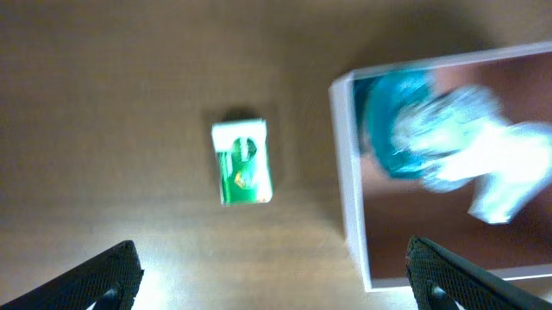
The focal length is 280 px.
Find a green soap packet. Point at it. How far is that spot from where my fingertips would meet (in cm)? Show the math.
Where the fingertips would meet: pixel (274, 254), depth ≈ 9.5 cm
Green soap packet: pixel (238, 136), depth ≈ 29.8 cm
Ahead = object depth - fingertip depth = 29.8 - 9.5 = 20.3 cm
Right of the fingertips ≈ -4.0 cm
Down from the fingertips ≈ -5.4 cm
Total distance = √(ahead² + right² + down²) = √(20.3² + (-4.0)² + (-5.4)²) = 21.4 cm
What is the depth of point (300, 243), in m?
0.346
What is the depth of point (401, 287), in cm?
24.6
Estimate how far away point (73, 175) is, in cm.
34.8
